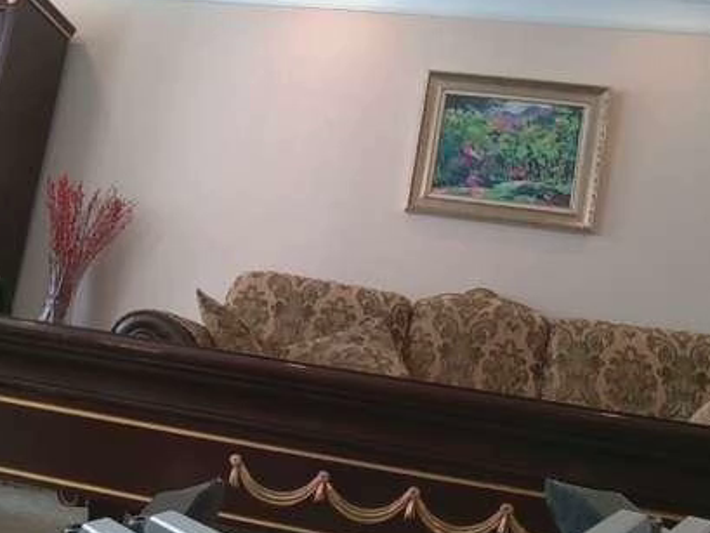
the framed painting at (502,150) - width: 79.8cm
